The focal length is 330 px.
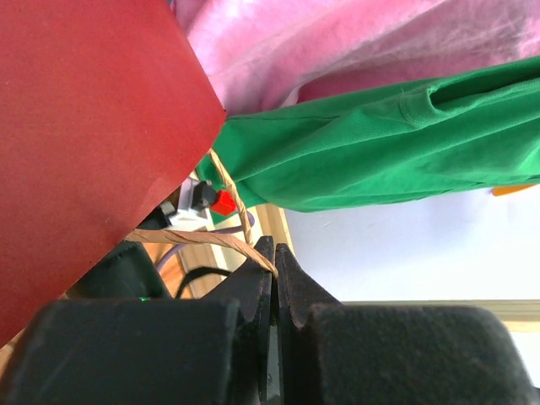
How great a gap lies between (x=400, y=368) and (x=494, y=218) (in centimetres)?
59.1

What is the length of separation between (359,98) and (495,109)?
0.118 m

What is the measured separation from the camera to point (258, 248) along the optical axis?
12.9cm

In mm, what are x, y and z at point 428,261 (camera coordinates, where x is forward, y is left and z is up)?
(580, -271, -98)

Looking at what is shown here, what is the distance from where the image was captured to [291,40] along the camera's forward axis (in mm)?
341

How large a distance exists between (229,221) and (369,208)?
0.249m

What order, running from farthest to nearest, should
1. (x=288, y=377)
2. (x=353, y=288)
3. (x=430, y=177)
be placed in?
(x=353, y=288) → (x=430, y=177) → (x=288, y=377)

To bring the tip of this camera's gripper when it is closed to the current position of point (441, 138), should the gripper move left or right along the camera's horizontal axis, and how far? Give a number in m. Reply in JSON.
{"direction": "right", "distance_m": 0.167}

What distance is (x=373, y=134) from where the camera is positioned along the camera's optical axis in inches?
11.44

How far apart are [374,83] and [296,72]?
0.425 ft

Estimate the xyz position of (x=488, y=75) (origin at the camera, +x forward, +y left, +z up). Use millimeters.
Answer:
(259, -170, 104)

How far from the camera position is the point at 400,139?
0.344 meters

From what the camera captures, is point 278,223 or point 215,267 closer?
point 215,267

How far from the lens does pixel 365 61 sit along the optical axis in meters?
0.407

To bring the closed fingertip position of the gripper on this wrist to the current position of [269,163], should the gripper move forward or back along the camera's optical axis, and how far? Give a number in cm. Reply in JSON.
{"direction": "forward", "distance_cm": 19.4}

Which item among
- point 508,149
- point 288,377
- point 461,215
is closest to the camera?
point 288,377

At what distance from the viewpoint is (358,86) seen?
45.1 centimetres

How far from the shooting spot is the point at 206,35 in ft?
0.943

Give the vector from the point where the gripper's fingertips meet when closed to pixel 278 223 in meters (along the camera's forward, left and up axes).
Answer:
(0.454, -0.008, -0.013)

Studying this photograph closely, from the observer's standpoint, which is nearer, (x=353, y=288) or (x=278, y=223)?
(x=278, y=223)

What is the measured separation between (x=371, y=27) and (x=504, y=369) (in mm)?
357

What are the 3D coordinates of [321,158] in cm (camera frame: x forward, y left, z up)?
(40.3, -5.7, 5.8)

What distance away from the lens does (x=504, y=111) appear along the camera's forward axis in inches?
11.31

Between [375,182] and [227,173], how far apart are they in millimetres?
196

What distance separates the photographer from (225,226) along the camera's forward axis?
20.15 inches

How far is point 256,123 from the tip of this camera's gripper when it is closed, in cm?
22.3

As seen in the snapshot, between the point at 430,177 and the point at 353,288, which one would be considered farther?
the point at 353,288
